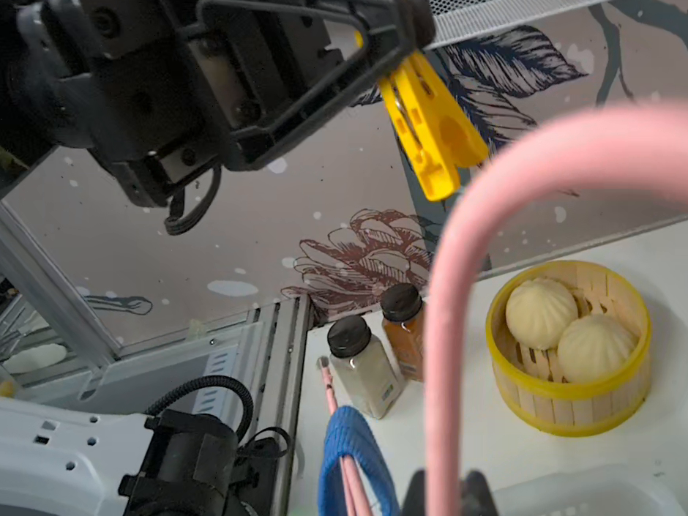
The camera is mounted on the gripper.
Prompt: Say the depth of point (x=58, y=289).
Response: 0.748 meters.

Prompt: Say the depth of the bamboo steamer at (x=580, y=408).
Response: 0.430 meters.

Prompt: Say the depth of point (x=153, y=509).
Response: 0.409 meters.

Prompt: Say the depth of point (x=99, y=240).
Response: 0.722 meters.

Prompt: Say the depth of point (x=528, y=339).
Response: 0.500 meters.

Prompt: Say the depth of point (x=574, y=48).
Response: 0.536 meters.

